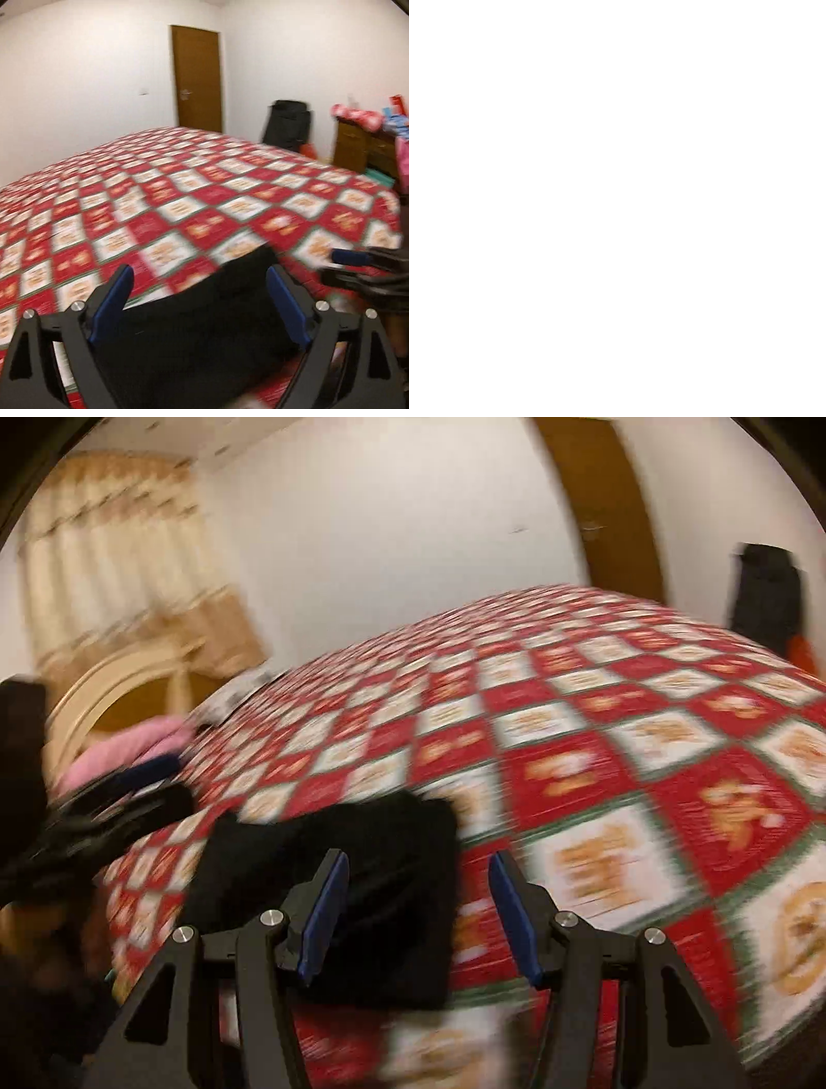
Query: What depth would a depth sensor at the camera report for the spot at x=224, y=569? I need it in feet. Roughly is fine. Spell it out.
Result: five feet
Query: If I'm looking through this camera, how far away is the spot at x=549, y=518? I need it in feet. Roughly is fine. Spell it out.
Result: five feet
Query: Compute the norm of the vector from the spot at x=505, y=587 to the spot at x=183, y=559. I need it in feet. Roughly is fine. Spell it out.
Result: seven feet
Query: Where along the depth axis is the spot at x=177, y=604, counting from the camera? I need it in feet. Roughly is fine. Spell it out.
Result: four feet
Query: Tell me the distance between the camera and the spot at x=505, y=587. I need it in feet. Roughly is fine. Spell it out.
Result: seven feet
